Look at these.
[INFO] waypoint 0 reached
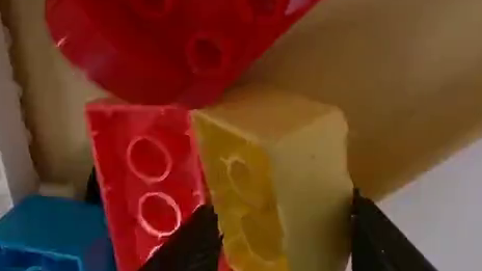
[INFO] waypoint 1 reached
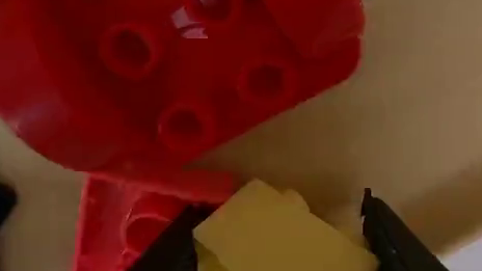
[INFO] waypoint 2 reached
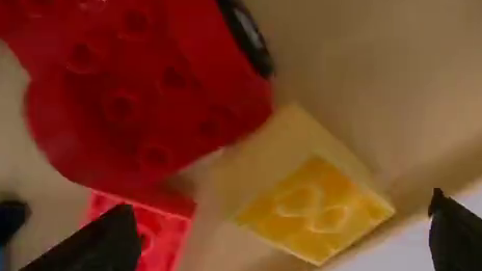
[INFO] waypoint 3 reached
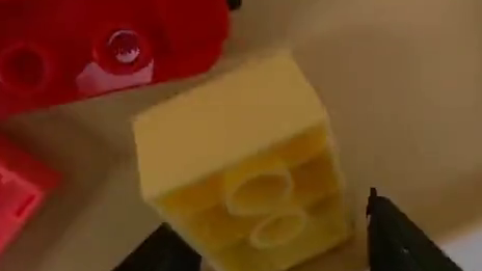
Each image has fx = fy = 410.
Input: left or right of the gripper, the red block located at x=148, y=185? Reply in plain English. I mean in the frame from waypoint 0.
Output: Left for the red block located at x=148, y=185.
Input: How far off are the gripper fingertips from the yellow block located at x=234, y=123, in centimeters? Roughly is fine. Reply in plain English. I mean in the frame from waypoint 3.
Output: 4cm in a straight line.
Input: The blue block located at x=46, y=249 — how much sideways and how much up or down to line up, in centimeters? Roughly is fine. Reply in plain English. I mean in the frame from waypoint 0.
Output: Jog 6cm to the left and 1cm down.
